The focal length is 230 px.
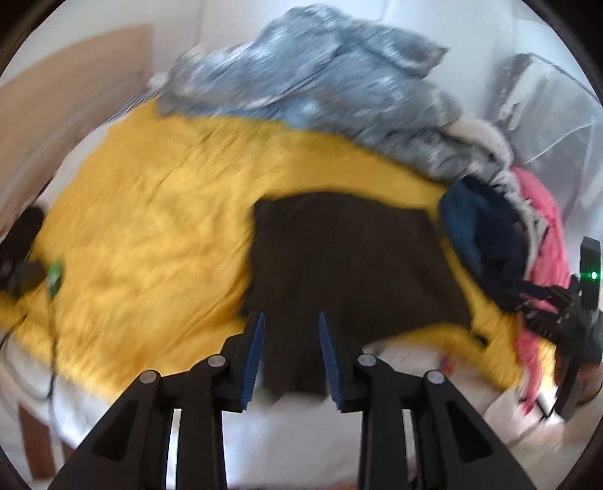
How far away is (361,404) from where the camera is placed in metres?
0.063

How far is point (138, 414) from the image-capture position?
0.150 feet

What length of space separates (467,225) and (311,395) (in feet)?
1.429

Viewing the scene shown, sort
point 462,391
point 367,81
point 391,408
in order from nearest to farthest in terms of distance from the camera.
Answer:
point 391,408
point 462,391
point 367,81

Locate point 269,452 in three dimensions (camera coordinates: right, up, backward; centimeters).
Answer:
(-2.5, -20.7, -18.2)

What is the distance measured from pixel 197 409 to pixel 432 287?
370 millimetres

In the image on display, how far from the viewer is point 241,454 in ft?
0.573

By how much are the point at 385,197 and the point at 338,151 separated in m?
0.176

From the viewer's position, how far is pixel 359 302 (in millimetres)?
283

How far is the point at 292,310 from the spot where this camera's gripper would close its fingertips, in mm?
128

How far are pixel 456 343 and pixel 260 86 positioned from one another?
545mm

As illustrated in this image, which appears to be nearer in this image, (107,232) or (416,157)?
(107,232)

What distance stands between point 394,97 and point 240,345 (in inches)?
21.94

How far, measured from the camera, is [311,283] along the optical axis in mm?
283

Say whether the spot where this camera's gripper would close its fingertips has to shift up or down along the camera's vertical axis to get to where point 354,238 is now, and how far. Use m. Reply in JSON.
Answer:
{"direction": "up", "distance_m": 0.064}

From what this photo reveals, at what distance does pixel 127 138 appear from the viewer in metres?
0.422

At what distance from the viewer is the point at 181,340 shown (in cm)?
22.7

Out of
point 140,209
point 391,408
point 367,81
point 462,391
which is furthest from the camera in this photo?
point 367,81

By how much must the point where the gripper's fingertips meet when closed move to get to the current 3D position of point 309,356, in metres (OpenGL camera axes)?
(0.017, -0.066, -0.093)

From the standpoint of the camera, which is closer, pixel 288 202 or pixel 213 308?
pixel 213 308

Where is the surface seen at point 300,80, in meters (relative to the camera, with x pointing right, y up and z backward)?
(0.014, 0.342, -0.347)

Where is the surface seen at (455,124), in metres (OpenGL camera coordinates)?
(0.518, 0.429, -0.507)

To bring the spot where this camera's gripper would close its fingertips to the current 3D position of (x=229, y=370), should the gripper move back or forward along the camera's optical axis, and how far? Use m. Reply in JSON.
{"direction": "back", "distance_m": 0.056}

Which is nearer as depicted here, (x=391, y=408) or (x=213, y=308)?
(x=391, y=408)

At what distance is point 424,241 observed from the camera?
37.7 centimetres

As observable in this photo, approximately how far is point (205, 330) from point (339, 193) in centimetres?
28.0

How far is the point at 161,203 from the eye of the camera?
33.3cm
